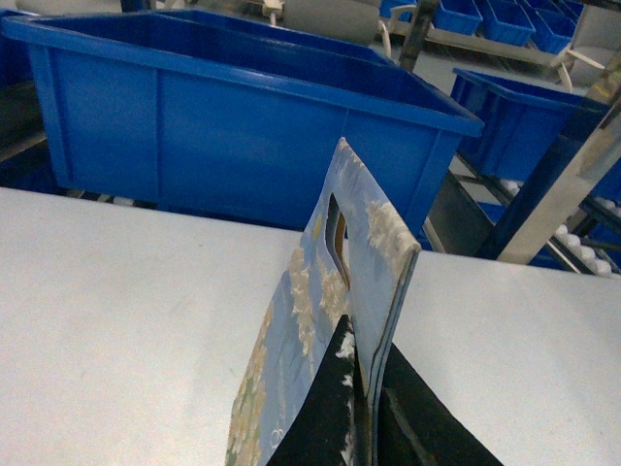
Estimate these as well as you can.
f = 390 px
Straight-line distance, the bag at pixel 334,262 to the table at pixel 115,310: 9.1 inches.
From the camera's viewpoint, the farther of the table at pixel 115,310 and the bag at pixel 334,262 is the table.
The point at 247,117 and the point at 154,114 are 3.7 inches apart.
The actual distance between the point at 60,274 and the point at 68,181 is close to 6.6 inches.
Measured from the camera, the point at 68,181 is 16.9 inches away.
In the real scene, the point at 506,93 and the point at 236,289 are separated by 26.5 inches, point to point.
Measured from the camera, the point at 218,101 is 15.3 inches away.
